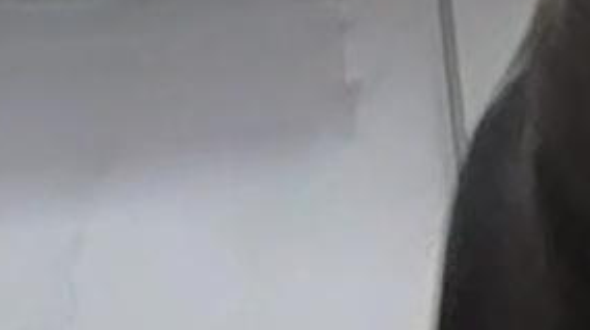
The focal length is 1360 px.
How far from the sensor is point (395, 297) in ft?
4.228

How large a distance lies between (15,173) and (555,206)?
0.818m

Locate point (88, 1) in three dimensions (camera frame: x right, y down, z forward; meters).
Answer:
(-0.160, -0.127, 1.044)

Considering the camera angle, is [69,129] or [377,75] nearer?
[69,129]

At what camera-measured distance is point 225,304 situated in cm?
122.6

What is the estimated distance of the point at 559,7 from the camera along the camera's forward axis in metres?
0.318

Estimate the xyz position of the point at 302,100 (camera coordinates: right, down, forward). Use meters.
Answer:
(0.006, -0.056, 1.197)

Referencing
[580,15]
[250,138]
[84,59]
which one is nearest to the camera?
[580,15]

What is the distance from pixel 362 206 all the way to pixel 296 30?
0.189 meters

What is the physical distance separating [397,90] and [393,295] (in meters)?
0.194

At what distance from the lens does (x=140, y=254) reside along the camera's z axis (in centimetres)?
117.2

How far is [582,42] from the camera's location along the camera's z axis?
1.009ft

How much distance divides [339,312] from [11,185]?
34.8cm

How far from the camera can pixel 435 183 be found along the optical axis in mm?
1285

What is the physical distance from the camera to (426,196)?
1.282m

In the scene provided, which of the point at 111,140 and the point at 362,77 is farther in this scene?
the point at 362,77

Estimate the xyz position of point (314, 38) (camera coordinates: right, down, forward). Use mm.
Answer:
(17, -110, 1188)

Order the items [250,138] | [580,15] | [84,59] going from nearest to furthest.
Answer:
[580,15]
[84,59]
[250,138]

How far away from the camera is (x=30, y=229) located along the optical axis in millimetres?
1109

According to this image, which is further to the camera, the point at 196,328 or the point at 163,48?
the point at 196,328

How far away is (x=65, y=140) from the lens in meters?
1.088

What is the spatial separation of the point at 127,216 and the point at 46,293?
0.095 metres

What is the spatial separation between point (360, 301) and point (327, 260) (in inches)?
2.20
